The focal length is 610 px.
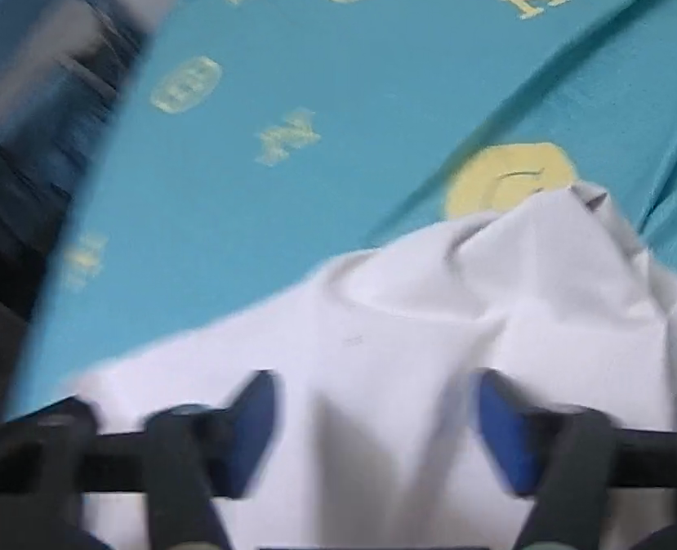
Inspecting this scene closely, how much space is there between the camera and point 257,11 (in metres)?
0.58

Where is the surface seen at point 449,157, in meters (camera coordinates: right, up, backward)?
(0.056, 0.060, -0.304)

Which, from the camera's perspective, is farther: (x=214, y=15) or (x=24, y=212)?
(x=24, y=212)

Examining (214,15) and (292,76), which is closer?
(292,76)

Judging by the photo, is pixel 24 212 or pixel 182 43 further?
pixel 24 212

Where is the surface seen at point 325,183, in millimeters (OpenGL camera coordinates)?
(-8, 53, -349)

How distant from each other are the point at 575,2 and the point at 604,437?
355mm

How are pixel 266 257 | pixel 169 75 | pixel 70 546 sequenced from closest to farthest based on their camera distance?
pixel 70 546, pixel 266 257, pixel 169 75

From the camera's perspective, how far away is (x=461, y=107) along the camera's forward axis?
0.33 m

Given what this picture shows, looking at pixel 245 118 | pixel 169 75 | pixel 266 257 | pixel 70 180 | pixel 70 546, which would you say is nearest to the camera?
pixel 70 546

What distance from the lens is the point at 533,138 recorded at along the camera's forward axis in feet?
0.96

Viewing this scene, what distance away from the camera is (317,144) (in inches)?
14.81

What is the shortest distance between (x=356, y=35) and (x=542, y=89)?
7.35 inches

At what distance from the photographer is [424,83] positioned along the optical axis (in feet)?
1.19

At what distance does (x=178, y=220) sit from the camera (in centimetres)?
41.0

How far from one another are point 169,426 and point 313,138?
315 mm

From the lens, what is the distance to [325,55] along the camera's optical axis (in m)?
0.45

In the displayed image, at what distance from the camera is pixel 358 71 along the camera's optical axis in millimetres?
408

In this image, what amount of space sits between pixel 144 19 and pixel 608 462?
1389mm

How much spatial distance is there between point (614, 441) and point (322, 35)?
450 millimetres

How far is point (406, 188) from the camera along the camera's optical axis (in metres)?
0.31

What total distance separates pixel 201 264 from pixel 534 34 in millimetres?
249

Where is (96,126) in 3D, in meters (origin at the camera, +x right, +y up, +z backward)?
(-0.405, 0.242, -0.939)
